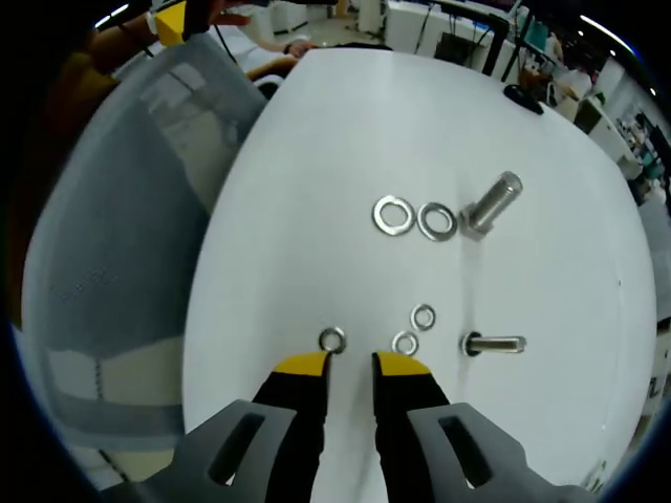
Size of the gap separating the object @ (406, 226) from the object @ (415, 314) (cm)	5.5
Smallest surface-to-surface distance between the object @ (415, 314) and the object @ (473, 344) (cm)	2.6
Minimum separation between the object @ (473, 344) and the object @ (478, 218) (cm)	7.5
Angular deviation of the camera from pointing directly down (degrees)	21
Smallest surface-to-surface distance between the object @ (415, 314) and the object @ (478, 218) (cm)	6.7
